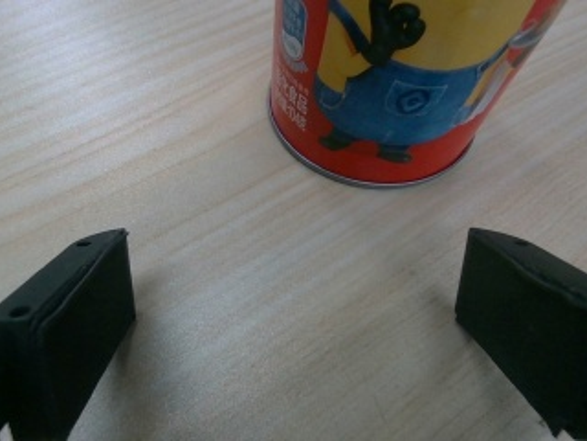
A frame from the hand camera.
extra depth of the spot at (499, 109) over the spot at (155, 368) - 2 inches
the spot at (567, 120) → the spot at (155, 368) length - 6 inches
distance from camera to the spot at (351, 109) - 4 inches
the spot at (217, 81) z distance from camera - 5 inches
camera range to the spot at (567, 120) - 6 inches
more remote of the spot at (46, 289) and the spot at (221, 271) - the spot at (221, 271)
